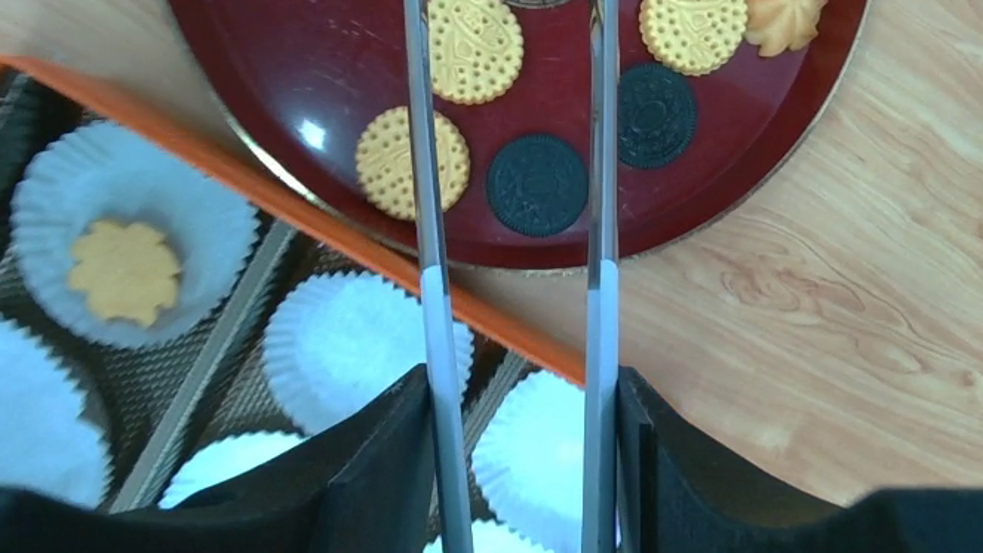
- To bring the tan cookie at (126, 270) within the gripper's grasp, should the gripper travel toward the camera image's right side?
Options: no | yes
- no
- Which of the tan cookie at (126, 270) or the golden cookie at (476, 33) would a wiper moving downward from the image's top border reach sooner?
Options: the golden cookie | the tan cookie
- the golden cookie
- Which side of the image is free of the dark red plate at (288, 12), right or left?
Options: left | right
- right
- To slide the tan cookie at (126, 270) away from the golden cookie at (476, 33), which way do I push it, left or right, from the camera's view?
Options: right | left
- left
